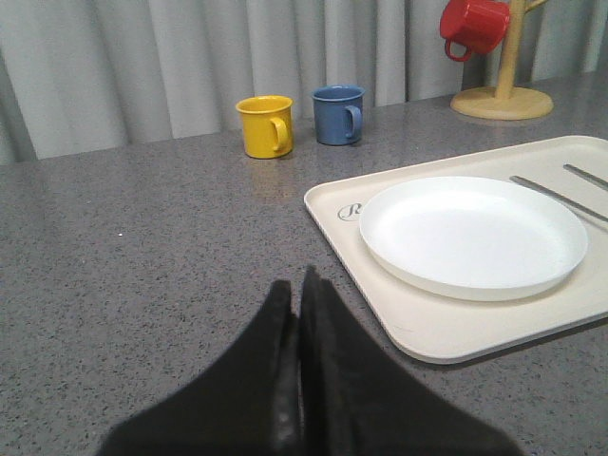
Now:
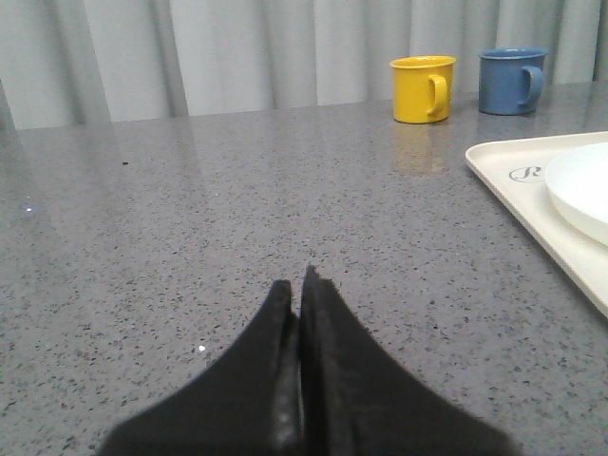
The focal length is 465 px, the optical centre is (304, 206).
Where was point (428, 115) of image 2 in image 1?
[275, 151]
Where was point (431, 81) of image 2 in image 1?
[273, 124]
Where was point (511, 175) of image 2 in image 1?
[339, 214]
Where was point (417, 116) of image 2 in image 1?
[265, 152]
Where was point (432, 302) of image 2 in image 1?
hidden
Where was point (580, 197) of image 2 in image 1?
[386, 234]
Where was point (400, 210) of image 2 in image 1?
[254, 260]
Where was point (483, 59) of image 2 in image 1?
[314, 100]
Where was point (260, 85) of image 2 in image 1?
[112, 123]
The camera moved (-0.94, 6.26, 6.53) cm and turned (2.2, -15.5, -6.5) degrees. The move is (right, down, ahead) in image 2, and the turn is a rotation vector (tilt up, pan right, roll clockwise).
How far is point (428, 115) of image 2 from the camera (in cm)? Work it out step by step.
Same point in image 1: (275, 151)
Lens distortion: small
With the camera's turn undone = (275, 151) rotated by (-2.2, 15.5, 6.5) degrees = (407, 172)
Shift in y = 172 - 115 = 57 px
Pixels from centre = 172 - 206 = -34 px
Depth = (focal length · move down - pixels from centre · move ahead) / shift = (465 · 6.26 - (-34) · 6.53) / 57 = (2910.9 - (-222.02)) / 57 = 3132.92 / 57 = 55.0 cm
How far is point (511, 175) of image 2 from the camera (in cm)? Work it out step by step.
Same point in image 1: (339, 214)
Lens distortion: small
With the camera's turn undone = (339, 214) rotated by (-2.2, 15.5, 6.5) degrees = (469, 245)
Shift in y = 245 - 175 = 70 px
Pixels from centre = 245 - 206 = 39 px
Depth = (focal length · move down - pixels from centre · move ahead) / shift = (465 · 6.26 - 39 · 6.53) / 70 = (2910.9 - 254.67) / 70 = 2656.23 / 70 = 37.9 cm
